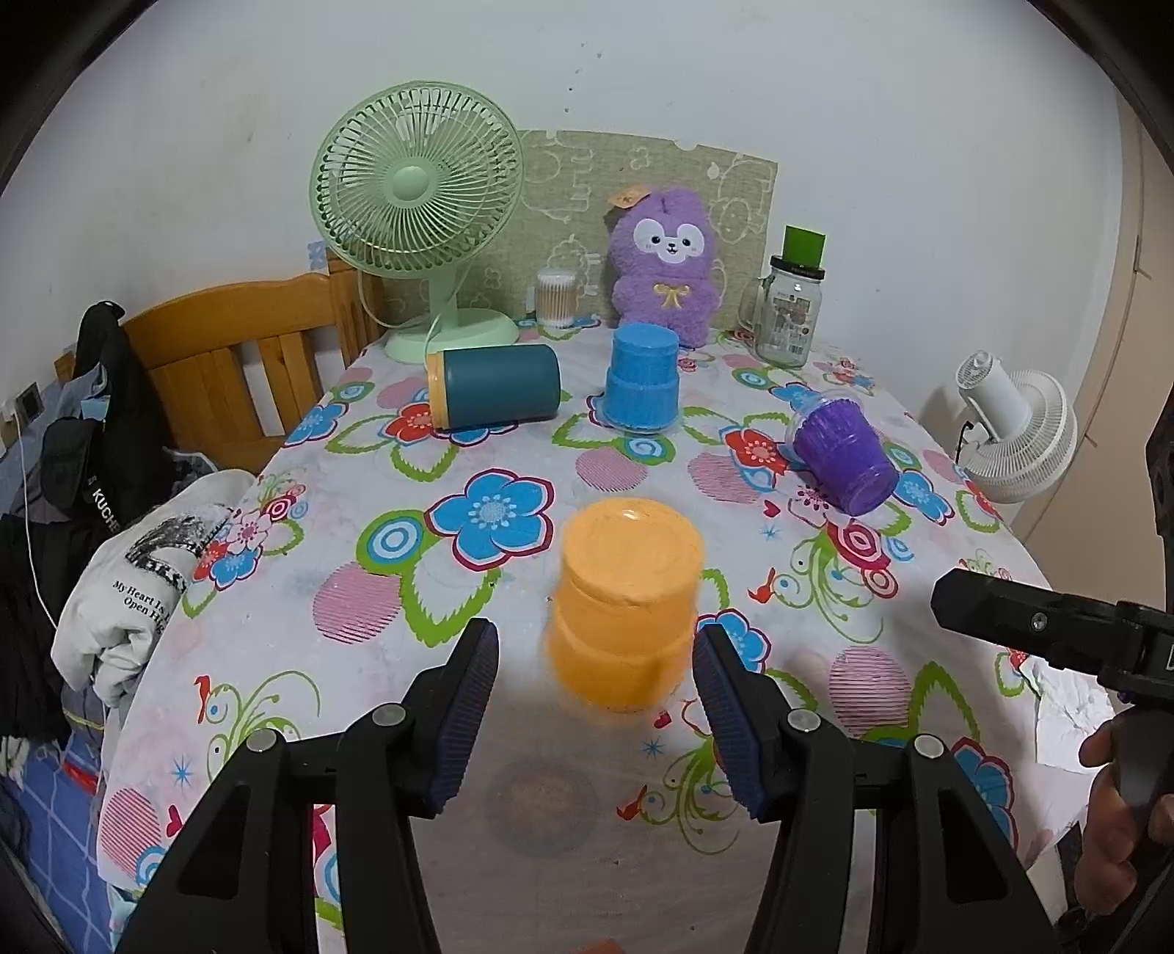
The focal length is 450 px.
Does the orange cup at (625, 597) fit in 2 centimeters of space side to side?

No

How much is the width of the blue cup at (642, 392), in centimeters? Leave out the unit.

5.9

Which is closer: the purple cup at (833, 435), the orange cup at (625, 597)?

orange cup

